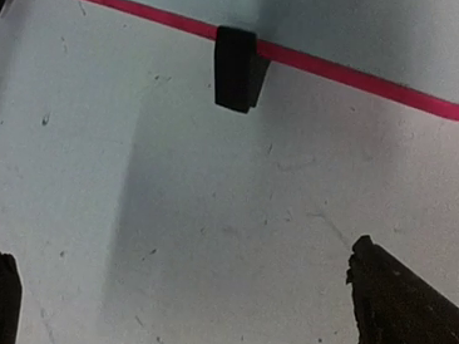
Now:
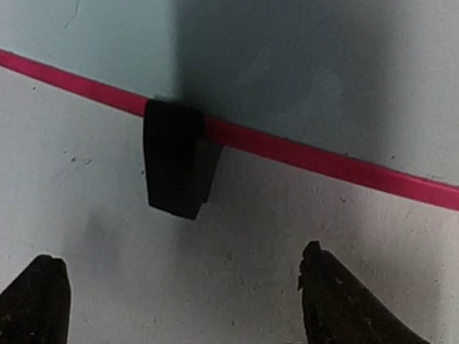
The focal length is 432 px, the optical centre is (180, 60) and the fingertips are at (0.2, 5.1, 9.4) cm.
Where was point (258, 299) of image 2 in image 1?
[290, 178]
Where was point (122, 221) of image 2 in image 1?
[192, 120]
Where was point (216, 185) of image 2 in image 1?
[263, 92]
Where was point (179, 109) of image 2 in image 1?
[239, 34]
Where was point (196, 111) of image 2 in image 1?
[250, 35]
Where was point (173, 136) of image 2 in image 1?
[235, 52]
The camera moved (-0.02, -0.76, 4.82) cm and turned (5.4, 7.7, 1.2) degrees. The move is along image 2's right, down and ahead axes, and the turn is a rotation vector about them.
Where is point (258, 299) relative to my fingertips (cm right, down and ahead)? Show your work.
In image 1: (290, 178)
Lens distortion: too large to triangulate
Depth by eye ≈ 10.4 cm
Right of the camera ≈ 2.1 cm
Down from the camera ≈ 6.5 cm
From the fingertips = (right, down, depth) − fingertips = (2.1, 6.5, 10.4) − (0.2, 5.1, 9.4) = (1.9, 1.4, 1.0) cm
Between the fingers? maybe
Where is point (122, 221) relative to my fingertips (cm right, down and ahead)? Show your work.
In image 1: (192, 120)
Lens distortion: too large to triangulate
Depth by eye ≈ 12.4 cm
Right of the camera ≈ -1.8 cm
Down from the camera ≈ 4.9 cm
From the fingertips = (right, down, depth) − fingertips = (-1.8, 4.9, 12.4) − (0.2, 5.1, 9.4) = (-2.0, -0.2, 3.0) cm
Between the fingers? no
